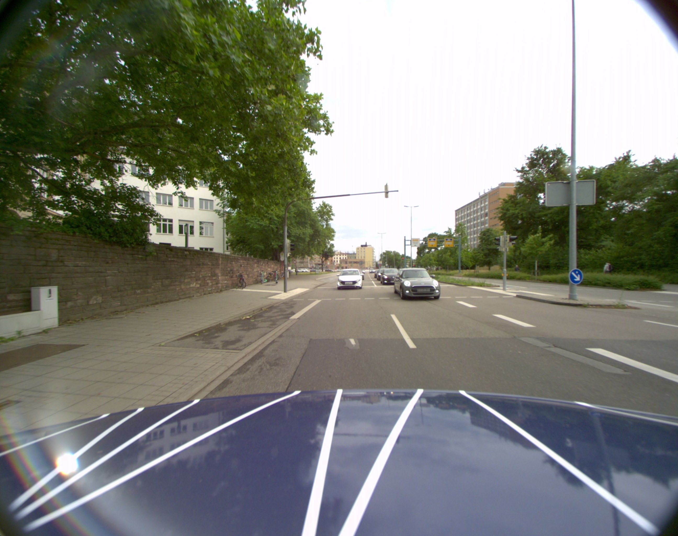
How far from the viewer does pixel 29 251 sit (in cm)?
528

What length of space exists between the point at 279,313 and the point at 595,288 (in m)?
23.7

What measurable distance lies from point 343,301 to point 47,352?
918 centimetres

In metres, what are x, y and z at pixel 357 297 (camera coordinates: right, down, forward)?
(0.95, 1.47, 13.27)

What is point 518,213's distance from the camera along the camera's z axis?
32.7m

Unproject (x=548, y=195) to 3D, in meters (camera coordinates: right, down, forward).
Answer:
(8.26, -2.97, 9.44)

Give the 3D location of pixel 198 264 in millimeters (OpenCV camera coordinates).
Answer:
(-7010, -294, 11796)

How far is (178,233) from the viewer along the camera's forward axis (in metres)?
30.6

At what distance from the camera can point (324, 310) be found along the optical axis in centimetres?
925

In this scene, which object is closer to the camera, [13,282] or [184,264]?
[13,282]

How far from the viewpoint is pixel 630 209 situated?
23235 mm

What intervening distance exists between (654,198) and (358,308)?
87.2ft

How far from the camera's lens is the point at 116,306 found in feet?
24.1

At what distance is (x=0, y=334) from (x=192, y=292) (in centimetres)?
685

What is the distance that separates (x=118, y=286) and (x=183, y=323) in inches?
105

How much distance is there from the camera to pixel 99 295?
6813 mm

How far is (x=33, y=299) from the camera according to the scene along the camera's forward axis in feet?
16.9

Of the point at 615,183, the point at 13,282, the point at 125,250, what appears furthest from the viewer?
the point at 615,183

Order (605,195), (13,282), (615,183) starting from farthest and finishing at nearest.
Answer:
1. (605,195)
2. (615,183)
3. (13,282)

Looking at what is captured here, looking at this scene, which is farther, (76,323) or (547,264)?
(547,264)

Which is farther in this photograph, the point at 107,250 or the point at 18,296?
the point at 107,250

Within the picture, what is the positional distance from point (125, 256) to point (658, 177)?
32.8 m

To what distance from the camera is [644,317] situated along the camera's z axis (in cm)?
713
